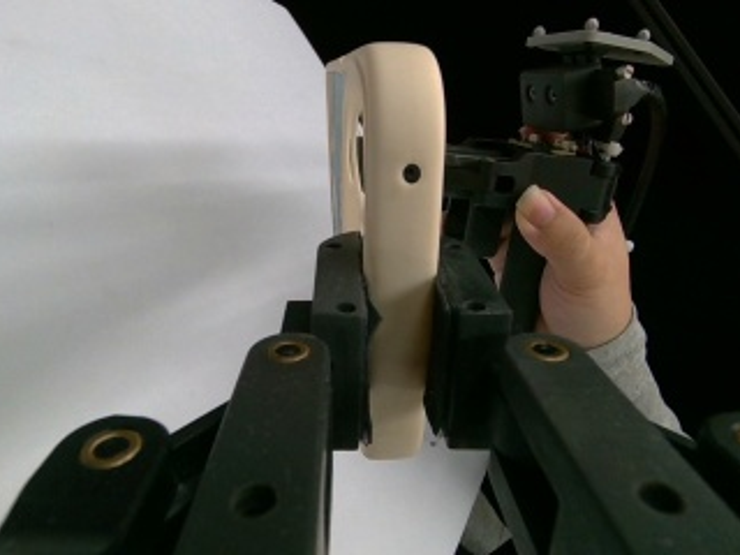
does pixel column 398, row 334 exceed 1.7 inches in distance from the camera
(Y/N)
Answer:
Y
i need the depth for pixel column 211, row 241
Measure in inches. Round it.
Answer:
11 inches
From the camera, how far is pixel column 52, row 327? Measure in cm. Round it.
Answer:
19 centimetres
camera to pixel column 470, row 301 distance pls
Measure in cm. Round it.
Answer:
9 centimetres
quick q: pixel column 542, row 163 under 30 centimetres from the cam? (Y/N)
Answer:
Y
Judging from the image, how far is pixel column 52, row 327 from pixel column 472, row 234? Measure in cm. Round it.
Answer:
20 centimetres
